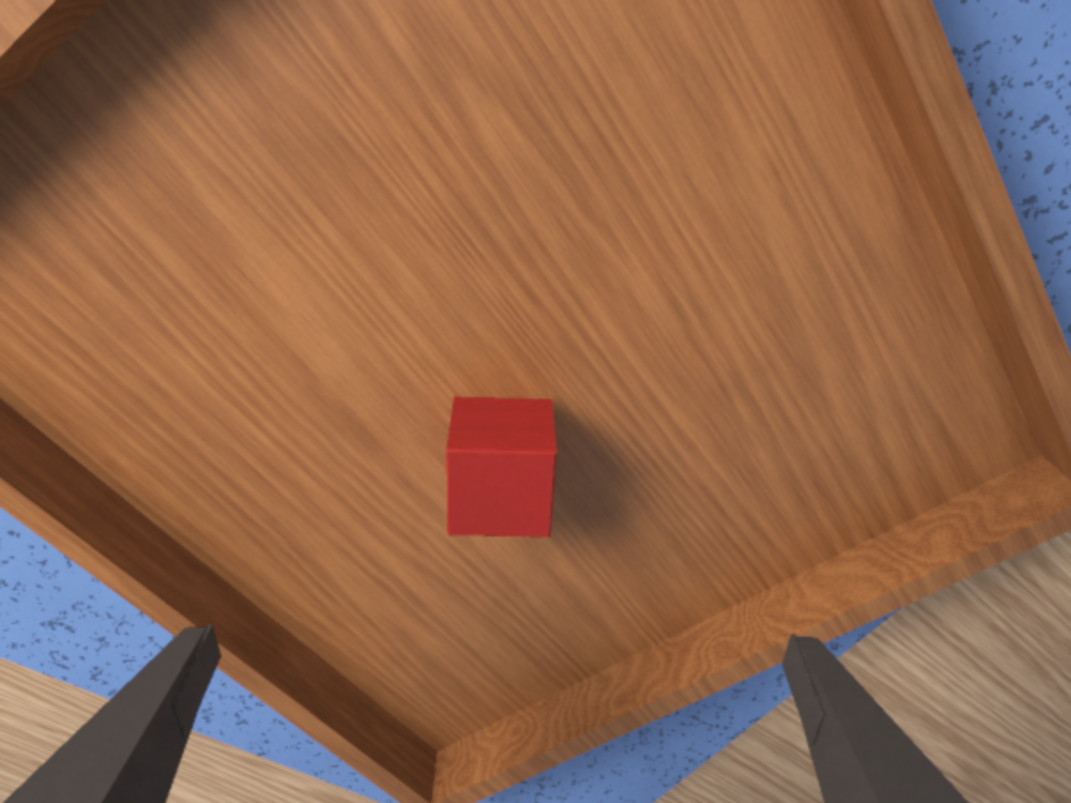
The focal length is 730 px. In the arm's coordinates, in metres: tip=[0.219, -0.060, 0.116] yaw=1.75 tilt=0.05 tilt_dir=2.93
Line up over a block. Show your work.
Block: at (501, 467)
Going straight down, the gripper lands at: (504, 507)
Offset right in the picture ≈ -0.001 m
Offset up in the picture ≈ 0.011 m
Picture right, in the arm's axes = (cos(yaw), sin(yaw)) = (cos(1.75), sin(1.75)) = (-0.178, 0.984)
Picture up, in the arm's axes = (-sin(yaw), cos(yaw)) = (-0.984, -0.178)
Move = offset right × picture right + offset up × picture up = -0.001 × (-0.178, 0.984) + 0.011 × (-0.984, -0.178) = (-0.011, -0.003) m
Goal = tip + move = (0.219, -0.060) + (-0.011, -0.003) = (0.208, -0.063) m
Distance to move = √((-0.011)² + (-0.003)²) = 0.011 m
Lined up already (within 0.02 m)? 0.011 < 0.02, so yes
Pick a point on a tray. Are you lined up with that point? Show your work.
Tray: at (478, 202)
Going straight down, the gripper lands at: (504, 507)
Offset right in the picture ≈ -0.006 m
Offset up in the picture ≈ 0.067 m
Picture right, in the arm's axes = (cos(yaw), sin(yaw)) = (cos(1.75), sin(1.75)) = (-0.178, 0.984)
Picture up, in the arm's axes = (-sin(yaw), cos(yaw)) = (-0.984, -0.178)
Move = offset right × picture right + offset up × picture up = -0.006 × (-0.178, 0.984) + 0.067 × (-0.984, -0.178) = (-0.065, -0.018) m
Goal = tip + move = (0.219, -0.060) + (-0.065, -0.018) = (0.154, -0.078) m
Distance to move = √((-0.065)² + (-0.018)²) = 0.067 m
Lined up (within 0.02 m)? 0.067 ≥ 0.02, so no
